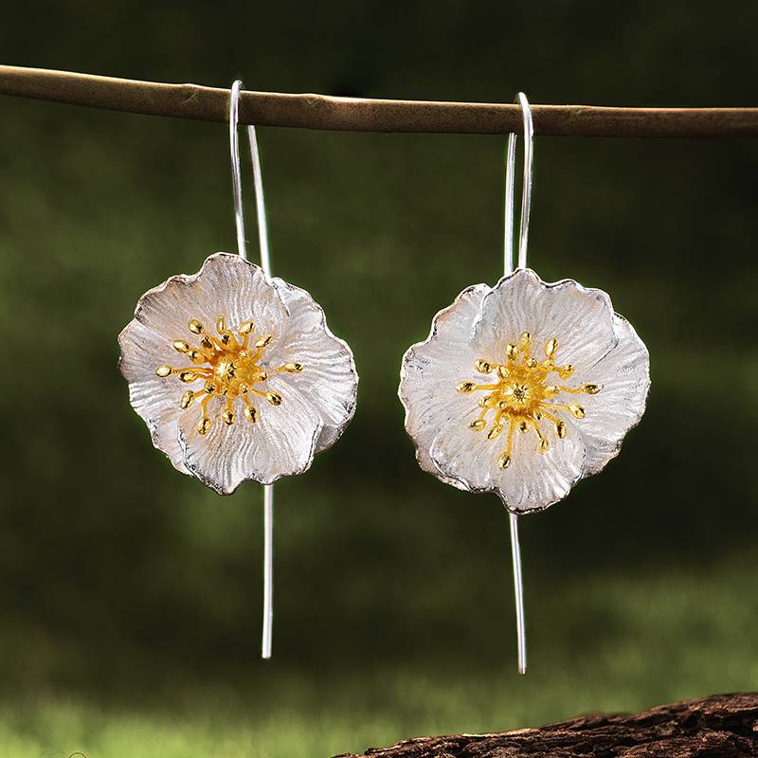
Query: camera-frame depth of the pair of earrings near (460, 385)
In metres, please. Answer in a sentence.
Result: The pair of earrings near (460, 385) is at a depth of 0.132 m.
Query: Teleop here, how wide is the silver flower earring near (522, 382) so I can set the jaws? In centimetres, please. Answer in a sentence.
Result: The silver flower earring near (522, 382) is approximately 1.8 cm in width.
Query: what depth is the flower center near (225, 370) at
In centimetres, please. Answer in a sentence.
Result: Looking through the camera, the flower center near (225, 370) is about 13.2 cm away.
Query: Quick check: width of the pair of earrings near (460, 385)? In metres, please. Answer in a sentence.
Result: In reality, the pair of earrings near (460, 385) is 0.040 m wide.
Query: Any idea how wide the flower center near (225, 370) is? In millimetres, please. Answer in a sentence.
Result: Side to side, the width of the flower center near (225, 370) is about 10 mm.
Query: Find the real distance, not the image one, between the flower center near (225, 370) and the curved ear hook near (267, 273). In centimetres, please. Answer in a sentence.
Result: Taking depth into account, the flower center near (225, 370) and the curved ear hook near (267, 273) are 0.8 cm apart.
